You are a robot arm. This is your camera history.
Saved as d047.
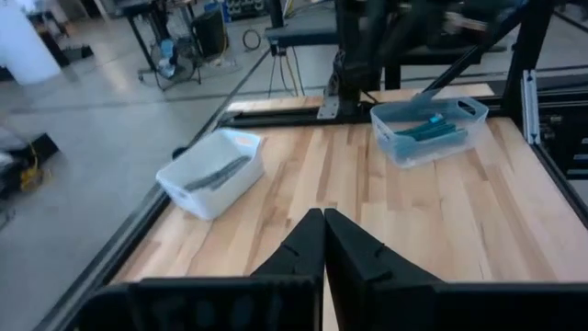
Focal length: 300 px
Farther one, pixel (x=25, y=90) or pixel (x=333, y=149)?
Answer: pixel (x=25, y=90)
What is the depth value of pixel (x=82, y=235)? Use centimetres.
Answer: 184 centimetres
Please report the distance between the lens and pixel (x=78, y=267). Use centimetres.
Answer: 163 centimetres
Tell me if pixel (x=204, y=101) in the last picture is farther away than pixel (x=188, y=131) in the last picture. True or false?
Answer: true
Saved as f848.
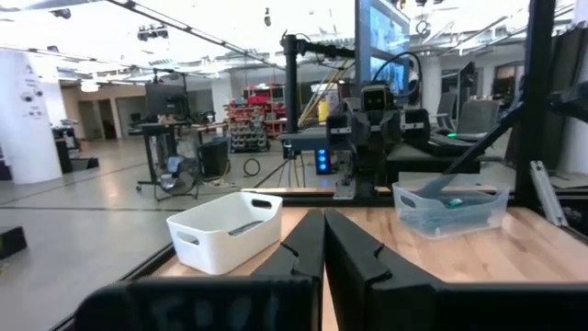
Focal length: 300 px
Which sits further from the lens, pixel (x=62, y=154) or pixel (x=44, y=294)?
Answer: pixel (x=62, y=154)
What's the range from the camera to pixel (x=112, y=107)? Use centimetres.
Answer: 449 centimetres
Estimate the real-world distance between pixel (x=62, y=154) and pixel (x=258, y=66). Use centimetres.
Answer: 293 centimetres
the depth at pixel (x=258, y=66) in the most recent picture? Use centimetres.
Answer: 426 centimetres
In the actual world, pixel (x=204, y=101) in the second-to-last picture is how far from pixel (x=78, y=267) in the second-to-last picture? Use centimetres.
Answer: 203 centimetres
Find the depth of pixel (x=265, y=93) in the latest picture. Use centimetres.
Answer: 422 centimetres
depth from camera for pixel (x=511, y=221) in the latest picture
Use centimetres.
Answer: 45 centimetres
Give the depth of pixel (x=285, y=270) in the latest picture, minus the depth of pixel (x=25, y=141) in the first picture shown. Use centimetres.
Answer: -294 centimetres
